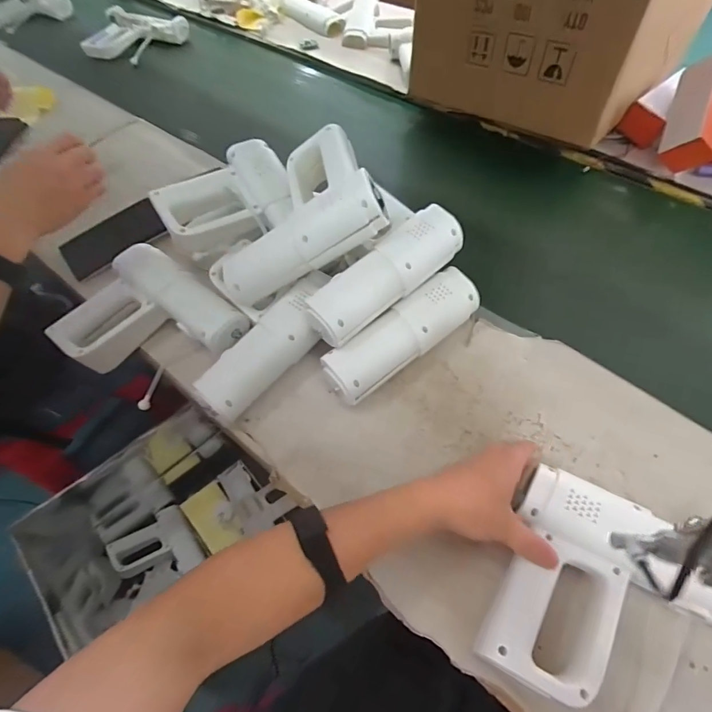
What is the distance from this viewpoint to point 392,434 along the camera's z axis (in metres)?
0.498

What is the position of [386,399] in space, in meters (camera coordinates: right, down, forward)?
(0.037, 0.054, 0.517)

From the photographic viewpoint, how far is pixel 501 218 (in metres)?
0.815

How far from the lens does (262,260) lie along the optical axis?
0.529 meters

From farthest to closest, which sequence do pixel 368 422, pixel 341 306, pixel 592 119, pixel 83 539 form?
pixel 83 539
pixel 592 119
pixel 368 422
pixel 341 306

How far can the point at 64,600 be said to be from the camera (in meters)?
0.954

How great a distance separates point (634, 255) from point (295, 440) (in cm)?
72.8

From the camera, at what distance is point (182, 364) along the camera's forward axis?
558mm

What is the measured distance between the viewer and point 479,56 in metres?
0.710

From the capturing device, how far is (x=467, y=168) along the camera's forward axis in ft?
2.916

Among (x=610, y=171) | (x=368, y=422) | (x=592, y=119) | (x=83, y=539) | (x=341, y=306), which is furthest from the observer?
(x=83, y=539)

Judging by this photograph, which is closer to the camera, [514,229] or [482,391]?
[482,391]

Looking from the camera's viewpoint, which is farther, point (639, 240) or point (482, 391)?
point (639, 240)

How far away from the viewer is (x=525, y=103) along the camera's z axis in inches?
27.75

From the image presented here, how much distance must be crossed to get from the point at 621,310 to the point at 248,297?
0.702 metres

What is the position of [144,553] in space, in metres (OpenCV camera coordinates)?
(-0.502, 0.468, 0.994)

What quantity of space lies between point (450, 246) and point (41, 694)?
0.525m

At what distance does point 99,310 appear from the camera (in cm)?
57.7

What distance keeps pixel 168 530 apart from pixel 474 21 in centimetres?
123.2

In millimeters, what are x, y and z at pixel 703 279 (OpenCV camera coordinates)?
(625, -137, 753)

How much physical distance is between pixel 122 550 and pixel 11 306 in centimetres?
71.6

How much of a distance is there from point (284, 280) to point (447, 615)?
1.396 ft

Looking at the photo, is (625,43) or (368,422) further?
(625,43)
